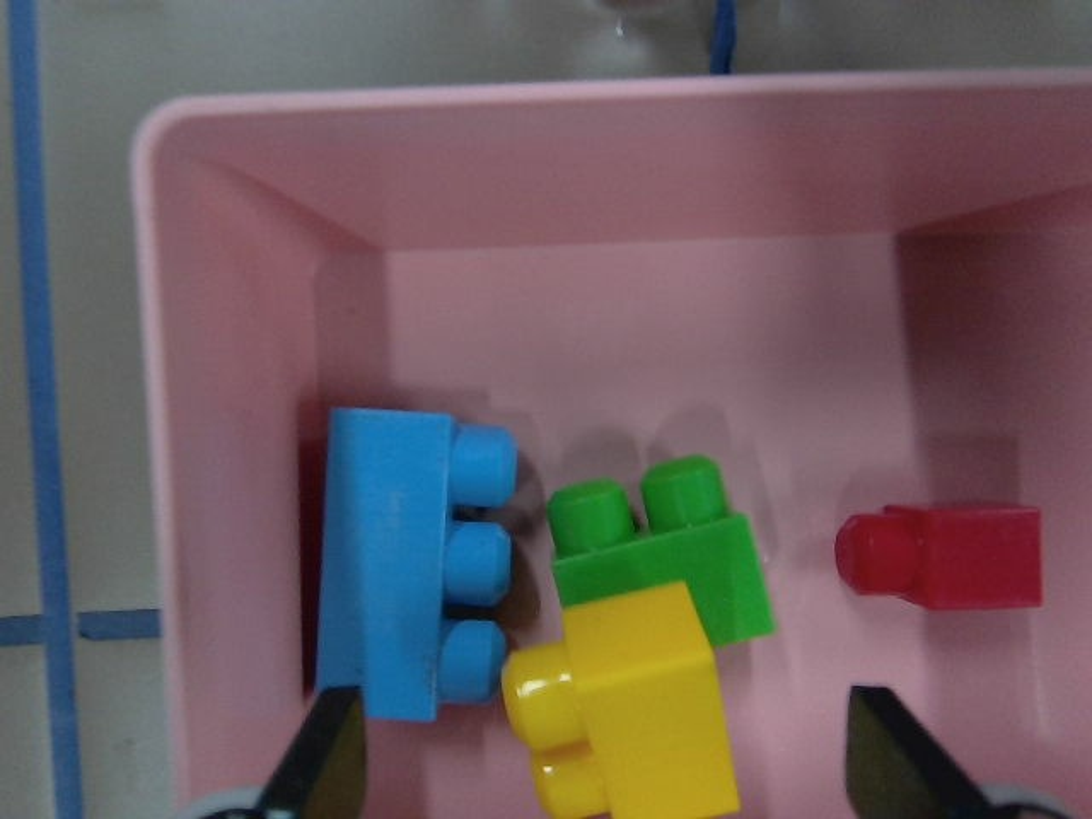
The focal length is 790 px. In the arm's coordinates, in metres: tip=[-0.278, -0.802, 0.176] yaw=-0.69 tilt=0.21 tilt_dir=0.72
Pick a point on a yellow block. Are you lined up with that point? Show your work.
Yellow block: pixel (616, 712)
Spot straight below the gripper: (587, 631)
Gap right in the picture ≈ 0.007 m
Gap up in the picture ≈ -0.020 m
Picture right, in the arm's axes = (cos(yaw), sin(yaw)) = (cos(-0.69), sin(-0.69)) = (0.771, -0.637)
Picture up, in the arm's axes = (-sin(yaw), cos(yaw)) = (0.637, 0.771)
Move = gap right × picture right + gap up × picture up = 0.007 × (0.771, -0.637) + (-0.020) × (0.637, 0.771) = (-0.007, -0.020) m
Goal = tip + move = (-0.278, -0.802) + (-0.007, -0.020) = (-0.285, -0.822) m
Length of the move = √((-0.007)² + (-0.020)²) = 0.021 m
Lined up (within 0.02 m)? 0.021 ≥ 0.02, so no
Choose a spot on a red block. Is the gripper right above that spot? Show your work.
Red block: pixel (934, 555)
Spot straight below the gripper: (587, 631)
Gap right in the picture ≈ 0.116 m
Gap up in the picture ≈ 0.018 m
Picture right, in the arm's axes = (cos(yaw), sin(yaw)) = (cos(-0.69), sin(-0.69)) = (0.771, -0.637)
Picture up, in the arm's axes = (-sin(yaw), cos(yaw)) = (0.637, 0.771)
Move = gap right × picture right + gap up × picture up = 0.116 × (0.771, -0.637) + 0.018 × (0.637, 0.771) = (0.101, -0.060) m
Goal = tip + move = (-0.278, -0.802) + (0.101, -0.060) = (-0.177, -0.862) m
Length of the move = √(0.101² + (-0.060)²) = 0.117 m
Lined up (within 0.02 m)? 0.117 ≥ 0.02, so no
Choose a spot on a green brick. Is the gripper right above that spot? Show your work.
Green brick: pixel (700, 545)
Spot straight below the gripper: (587, 631)
Gap right in the picture ≈ 0.039 m
Gap up in the picture ≈ 0.023 m
Picture right, in the arm's axes = (cos(yaw), sin(yaw)) = (cos(-0.69), sin(-0.69)) = (0.771, -0.637)
Picture up, in the arm's axes = (-sin(yaw), cos(yaw)) = (0.637, 0.771)
Move = gap right × picture right + gap up × picture up = 0.039 × (0.771, -0.637) + 0.023 × (0.637, 0.771) = (0.045, -0.007) m
Goal = tip + move = (-0.278, -0.802) + (0.045, -0.007) = (-0.233, -0.809) m
Length of the move = √(0.045² + (-0.007)²) = 0.046 m
Lined up (within 0.02 m)? 0.046 ≥ 0.02, so no
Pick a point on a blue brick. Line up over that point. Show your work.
Blue brick: pixel (400, 558)
Spot straight below the gripper: (587, 631)
Gap right in the picture ≈ -0.059 m
Gap up in the picture ≈ 0.020 m
Picture right, in the arm's axes = (cos(yaw), sin(yaw)) = (cos(-0.69), sin(-0.69)) = (0.771, -0.637)
Picture up, in the arm's axes = (-sin(yaw), cos(yaw)) = (0.637, 0.771)
Move = gap right × picture right + gap up × picture up = -0.059 × (0.771, -0.637) + 0.020 × (0.637, 0.771) = (-0.033, 0.053) m
Goal = tip + move = (-0.278, -0.802) + (-0.033, 0.053) = (-0.311, -0.749) m
Length of the move = √((-0.033)² + 0.053²) = 0.062 m
Lined up already (within 0.02 m)? 0.062 ≥ 0.02, so no
